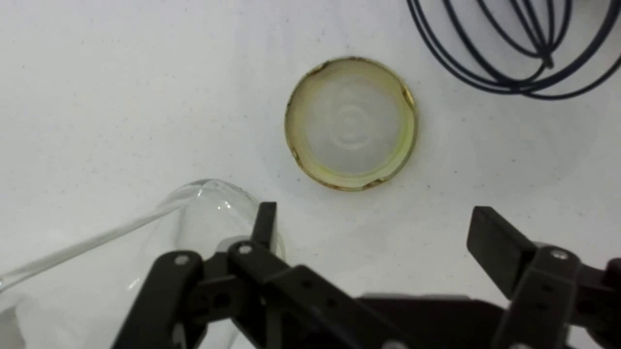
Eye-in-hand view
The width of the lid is 7cm.
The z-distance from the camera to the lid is 18cm.
